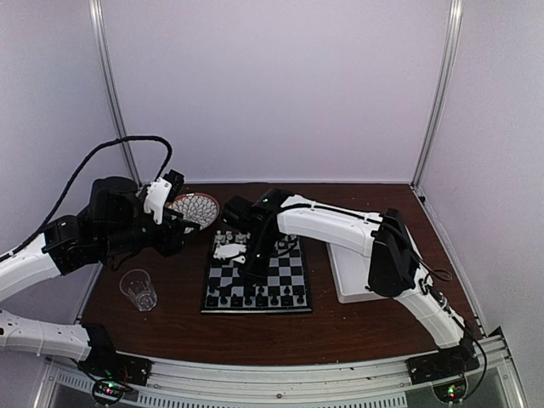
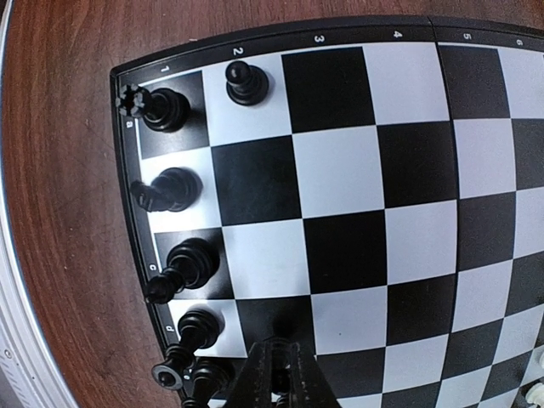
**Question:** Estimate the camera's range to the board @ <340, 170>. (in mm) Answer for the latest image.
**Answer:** 104

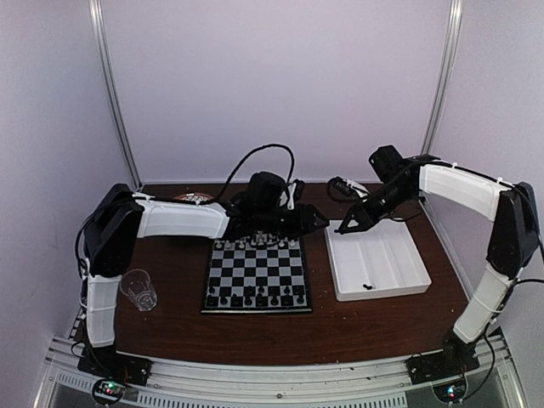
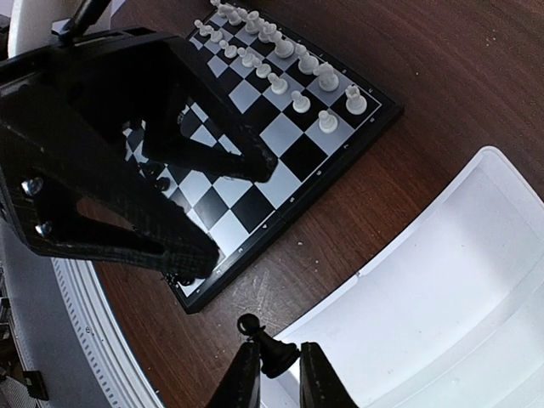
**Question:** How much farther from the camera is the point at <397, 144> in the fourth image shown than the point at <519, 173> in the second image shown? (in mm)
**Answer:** 134

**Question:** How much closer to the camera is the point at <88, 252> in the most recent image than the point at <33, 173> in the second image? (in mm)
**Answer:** 53

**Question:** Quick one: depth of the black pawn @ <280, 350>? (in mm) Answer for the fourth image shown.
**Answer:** 89

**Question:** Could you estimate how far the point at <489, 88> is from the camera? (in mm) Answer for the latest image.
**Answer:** 199

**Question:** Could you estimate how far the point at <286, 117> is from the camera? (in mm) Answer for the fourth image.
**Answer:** 254

